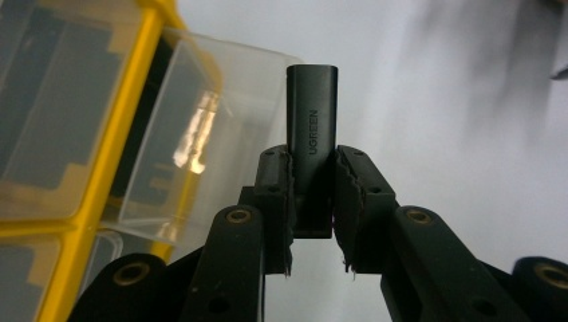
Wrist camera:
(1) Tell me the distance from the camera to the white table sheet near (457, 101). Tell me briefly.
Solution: Roughly 10.2 inches from the viewpoint.
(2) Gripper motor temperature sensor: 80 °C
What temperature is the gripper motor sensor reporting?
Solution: The gripper motor sensor is reporting 80 °C.
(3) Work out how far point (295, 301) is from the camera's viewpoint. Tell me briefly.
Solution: 9.4 inches from the camera.
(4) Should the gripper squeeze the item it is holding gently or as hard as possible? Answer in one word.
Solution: Gently
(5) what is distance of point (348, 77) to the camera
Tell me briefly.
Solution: Roughly 10.6 inches.
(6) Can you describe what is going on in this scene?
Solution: A black two-fingered gripper is holding a small dark object with lettering on it above a pale surface. To the left is a yellow-framed organizer with clear plastic compartments, one of which appears to be pulled open.
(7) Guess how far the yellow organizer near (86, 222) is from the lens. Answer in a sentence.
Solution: It's roughly 5.6 inches from the lens.
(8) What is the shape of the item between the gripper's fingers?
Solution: A slim, elongated block
